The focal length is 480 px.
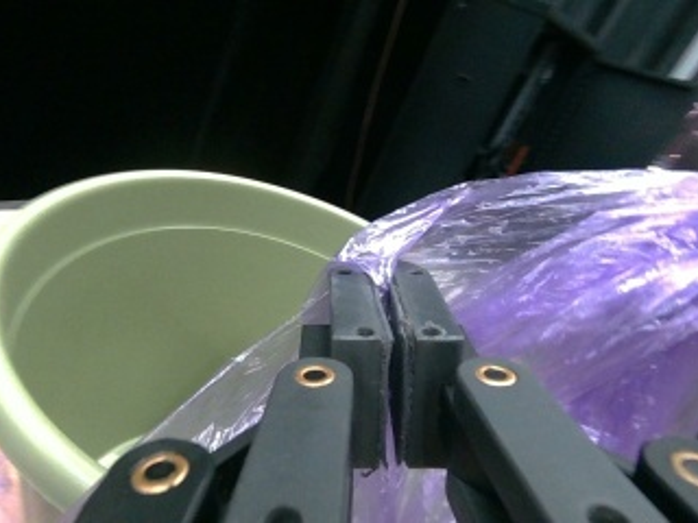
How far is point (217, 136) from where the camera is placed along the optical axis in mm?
1570

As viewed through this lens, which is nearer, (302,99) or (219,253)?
(219,253)

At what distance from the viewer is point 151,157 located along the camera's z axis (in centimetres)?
151.2

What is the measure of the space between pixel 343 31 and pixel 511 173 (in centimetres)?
99.2

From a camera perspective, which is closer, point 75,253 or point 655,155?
point 75,253

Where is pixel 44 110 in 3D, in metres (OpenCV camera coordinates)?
(-0.849, -0.423, 1.288)

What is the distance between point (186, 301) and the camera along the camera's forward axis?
276 millimetres

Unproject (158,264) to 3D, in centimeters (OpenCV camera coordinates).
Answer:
(-10.4, 0.2, 25.5)

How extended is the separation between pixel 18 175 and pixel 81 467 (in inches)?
62.21

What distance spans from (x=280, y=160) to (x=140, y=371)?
1534 mm

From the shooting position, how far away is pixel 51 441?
0.380ft

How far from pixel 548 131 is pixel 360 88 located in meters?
0.841

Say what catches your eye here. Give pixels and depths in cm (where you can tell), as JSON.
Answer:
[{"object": "bucket", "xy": [92, 284], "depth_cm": 22.0}, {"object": "film", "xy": [614, 284]}]

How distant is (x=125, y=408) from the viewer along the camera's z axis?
0.875ft

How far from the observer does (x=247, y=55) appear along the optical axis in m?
1.460

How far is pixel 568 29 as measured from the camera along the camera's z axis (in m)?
1.663

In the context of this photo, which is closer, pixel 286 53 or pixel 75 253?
pixel 75 253

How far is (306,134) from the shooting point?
1650 millimetres
